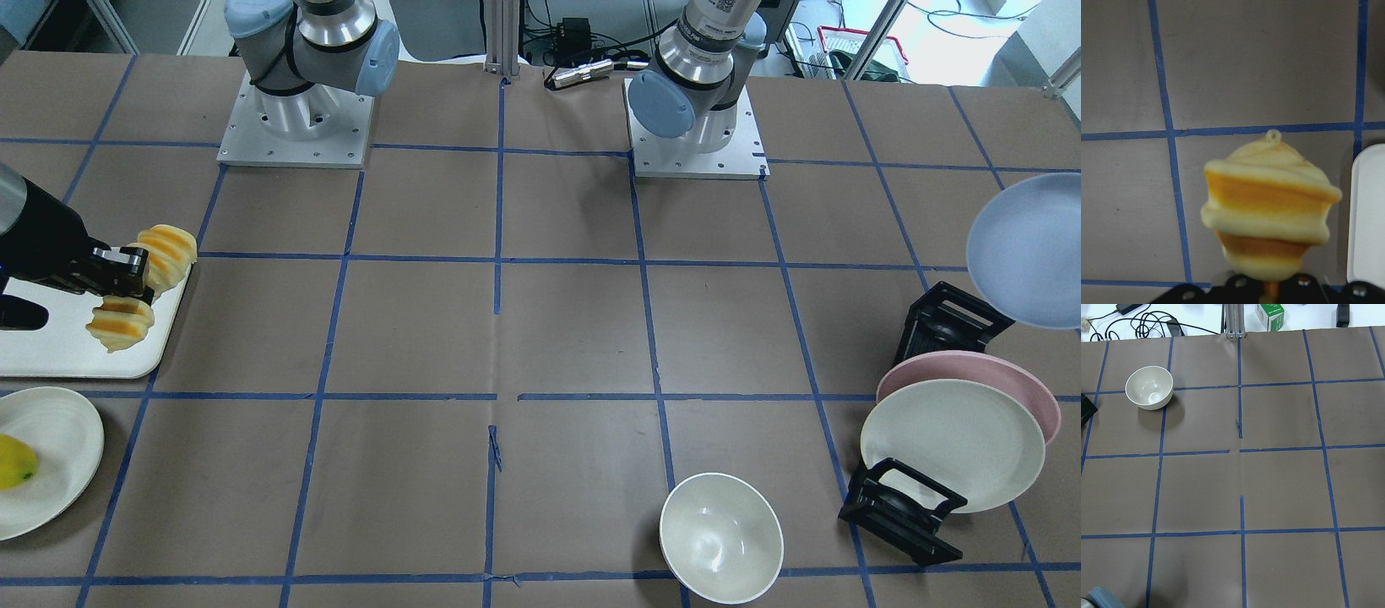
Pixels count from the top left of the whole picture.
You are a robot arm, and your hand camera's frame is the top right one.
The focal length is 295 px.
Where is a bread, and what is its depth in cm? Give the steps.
Position in the image: (1268, 209)
Edge pixels: (1218, 159), (1305, 252)
Size in pixels = sqrt((1305 - 1218)^2 + (252 - 159)^2) = 127 px
Actual size ≈ 5.0 cm
Distance = focal length * actual size / size in pixels = 295 * 5.0 / 127 = 11.6 cm
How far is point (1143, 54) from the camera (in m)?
0.36
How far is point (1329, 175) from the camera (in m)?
0.38
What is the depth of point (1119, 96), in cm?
38.0
